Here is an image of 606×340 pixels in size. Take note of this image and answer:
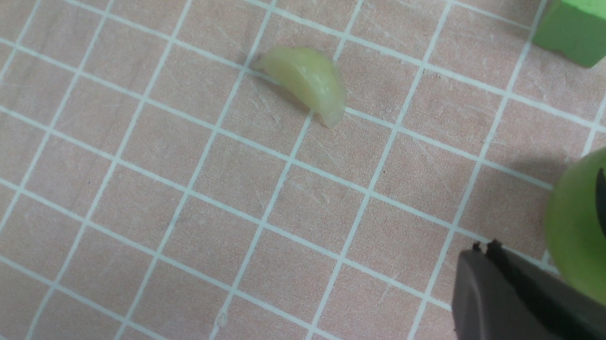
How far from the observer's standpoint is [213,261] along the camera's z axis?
252 mm

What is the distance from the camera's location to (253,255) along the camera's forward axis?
249 mm

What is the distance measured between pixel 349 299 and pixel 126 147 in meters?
0.160

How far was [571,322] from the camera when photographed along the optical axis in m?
0.079

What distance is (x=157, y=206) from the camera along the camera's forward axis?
0.261m

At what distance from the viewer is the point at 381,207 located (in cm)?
24.5

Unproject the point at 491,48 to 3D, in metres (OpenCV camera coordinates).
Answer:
(0.108, -0.070, 0.253)

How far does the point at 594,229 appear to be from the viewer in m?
0.173

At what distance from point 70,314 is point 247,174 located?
0.131m

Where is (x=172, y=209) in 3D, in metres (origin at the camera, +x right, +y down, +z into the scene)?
(-0.076, 0.023, 0.260)

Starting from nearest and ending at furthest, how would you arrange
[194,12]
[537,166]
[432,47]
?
1. [537,166]
2. [432,47]
3. [194,12]

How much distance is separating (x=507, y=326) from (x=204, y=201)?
0.202m

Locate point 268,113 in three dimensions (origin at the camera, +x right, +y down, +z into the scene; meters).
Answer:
(-0.021, -0.034, 0.263)

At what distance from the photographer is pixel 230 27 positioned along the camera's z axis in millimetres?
276

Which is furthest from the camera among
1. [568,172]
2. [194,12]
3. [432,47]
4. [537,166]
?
[194,12]

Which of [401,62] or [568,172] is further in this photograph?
[401,62]

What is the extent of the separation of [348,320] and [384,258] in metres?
0.039

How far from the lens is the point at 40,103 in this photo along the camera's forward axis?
0.932 ft

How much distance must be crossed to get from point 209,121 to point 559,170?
0.199 m

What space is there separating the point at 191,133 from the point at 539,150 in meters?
0.198

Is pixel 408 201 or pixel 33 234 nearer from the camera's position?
pixel 408 201

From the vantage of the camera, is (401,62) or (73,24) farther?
(73,24)

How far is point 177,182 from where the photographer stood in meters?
0.262
